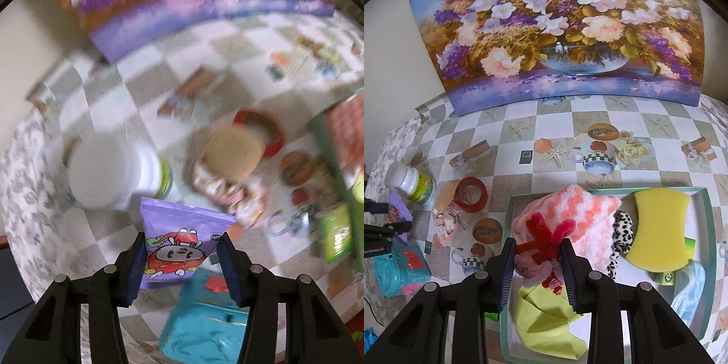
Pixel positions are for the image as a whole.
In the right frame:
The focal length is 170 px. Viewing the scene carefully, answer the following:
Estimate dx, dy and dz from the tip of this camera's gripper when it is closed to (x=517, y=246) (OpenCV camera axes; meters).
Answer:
(-0.013, -0.003, -0.013)

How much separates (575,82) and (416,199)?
37.8 cm

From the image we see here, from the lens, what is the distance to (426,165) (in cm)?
33.3

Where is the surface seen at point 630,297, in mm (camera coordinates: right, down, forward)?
(42, 54, 61)

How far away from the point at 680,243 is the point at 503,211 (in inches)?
9.57

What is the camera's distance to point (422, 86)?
37.7cm

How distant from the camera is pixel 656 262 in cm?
14.5

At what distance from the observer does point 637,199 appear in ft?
0.621

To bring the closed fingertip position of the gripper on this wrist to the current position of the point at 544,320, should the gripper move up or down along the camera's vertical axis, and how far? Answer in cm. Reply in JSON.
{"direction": "down", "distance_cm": 12.1}

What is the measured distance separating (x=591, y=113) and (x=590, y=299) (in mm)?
300

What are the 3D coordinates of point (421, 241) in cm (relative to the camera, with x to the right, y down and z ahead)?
(-24.2, 11.0, 25.6)

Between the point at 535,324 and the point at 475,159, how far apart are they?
289 mm

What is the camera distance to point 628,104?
0.291 m

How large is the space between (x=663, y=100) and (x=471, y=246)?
47.3 cm

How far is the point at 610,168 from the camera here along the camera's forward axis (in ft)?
0.804

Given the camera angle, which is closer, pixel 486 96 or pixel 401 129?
pixel 486 96

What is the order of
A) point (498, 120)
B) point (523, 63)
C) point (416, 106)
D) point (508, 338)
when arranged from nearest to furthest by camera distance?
point (508, 338) < point (523, 63) < point (498, 120) < point (416, 106)

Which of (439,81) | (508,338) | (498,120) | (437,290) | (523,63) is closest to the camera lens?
(437,290)

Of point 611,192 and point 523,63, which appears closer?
point 611,192

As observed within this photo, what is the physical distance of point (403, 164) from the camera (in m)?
0.219

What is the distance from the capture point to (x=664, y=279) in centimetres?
14.6

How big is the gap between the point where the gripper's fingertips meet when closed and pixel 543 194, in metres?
0.095

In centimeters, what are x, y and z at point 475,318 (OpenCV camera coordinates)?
(-2.5, 5.0, 4.4)

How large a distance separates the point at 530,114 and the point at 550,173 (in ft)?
0.462

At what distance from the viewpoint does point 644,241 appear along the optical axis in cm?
16.1

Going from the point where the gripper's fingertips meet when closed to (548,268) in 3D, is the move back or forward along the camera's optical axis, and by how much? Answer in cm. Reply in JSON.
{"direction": "back", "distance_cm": 2.2}
